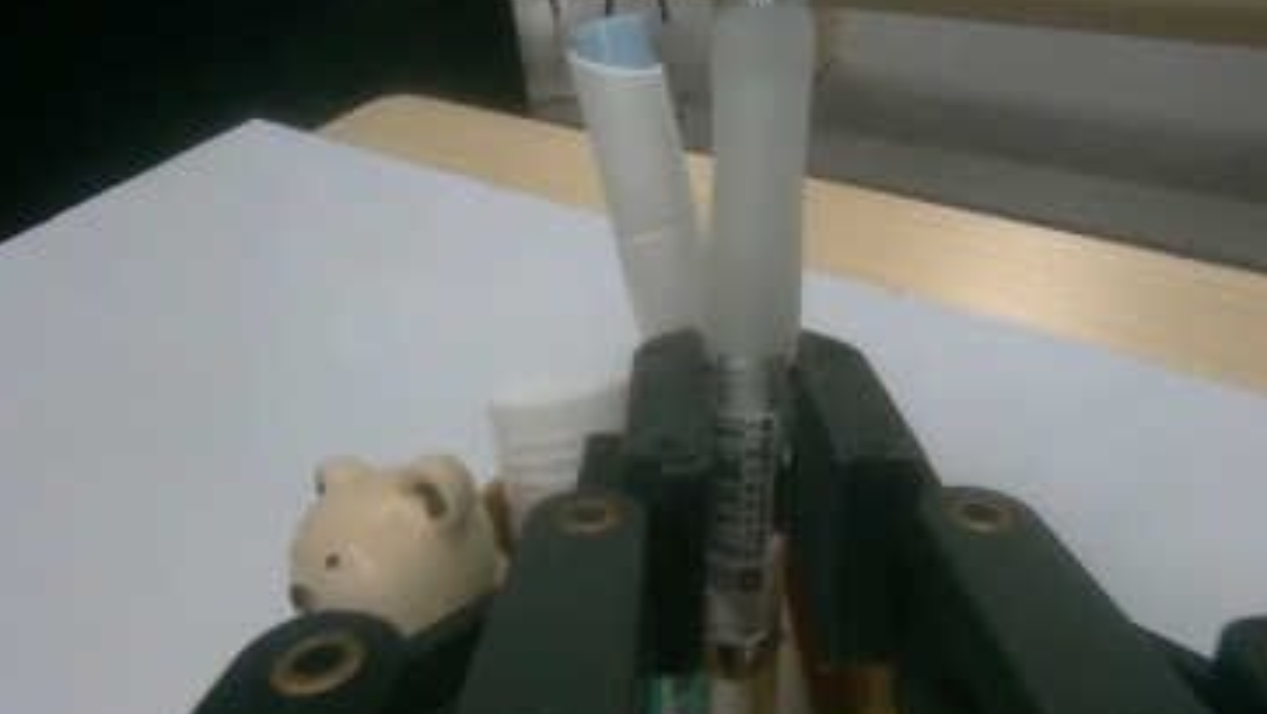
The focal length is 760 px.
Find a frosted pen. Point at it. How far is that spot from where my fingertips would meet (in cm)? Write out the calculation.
Where the fingertips would meet: pixel (734, 387), depth ≈ 11.2 cm
Frosted pen: pixel (764, 29), depth ≈ 8.6 cm
Forward = object depth − fingertip depth = 8.6 − 11.2 = -2.6 cm
Right of the fingertips ≈ 0.1 cm
Down from the fingertips ≈ -4.2 cm
Straight-line distance = √(forward² + right² + down²) = √((-2.6)² + 0.1² + (-4.2)²) = 4.9 cm
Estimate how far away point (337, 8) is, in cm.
91.0
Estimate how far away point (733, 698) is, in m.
0.092
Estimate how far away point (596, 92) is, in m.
0.100
